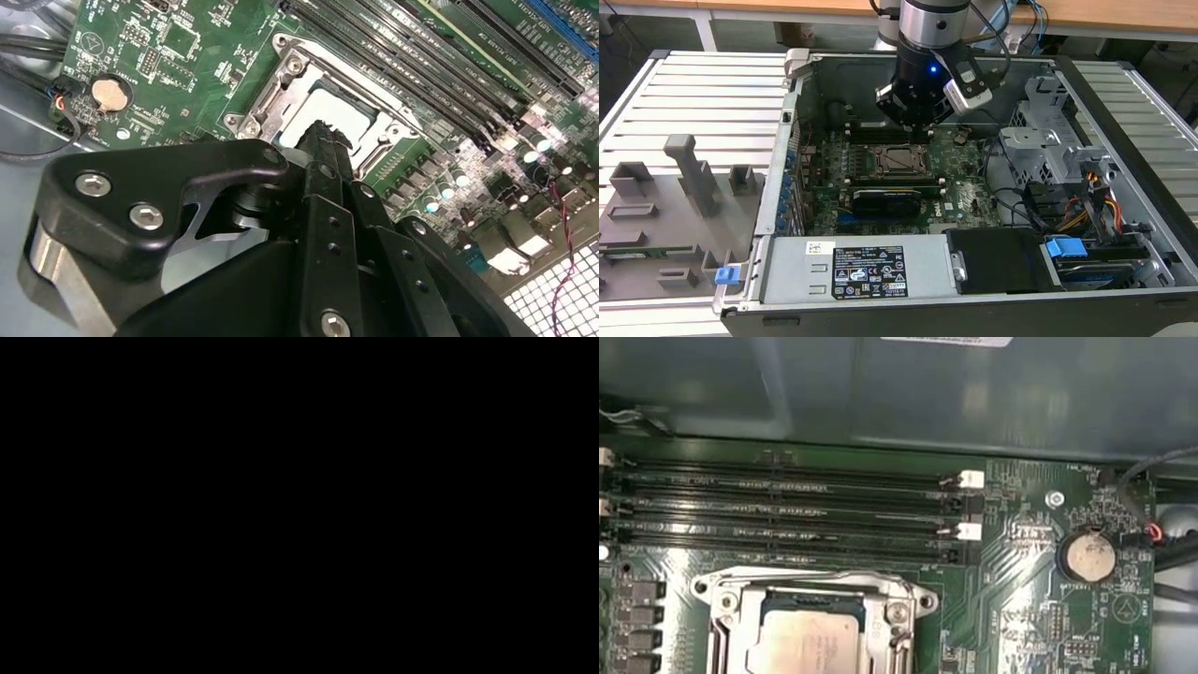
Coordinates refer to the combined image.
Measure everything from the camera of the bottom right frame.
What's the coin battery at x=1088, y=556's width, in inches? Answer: 0.9 inches.
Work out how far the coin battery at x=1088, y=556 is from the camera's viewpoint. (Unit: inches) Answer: 8.7 inches.
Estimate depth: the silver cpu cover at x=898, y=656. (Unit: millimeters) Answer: 218 millimeters.
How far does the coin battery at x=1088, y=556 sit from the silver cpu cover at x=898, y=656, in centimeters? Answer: 8.8 centimeters.
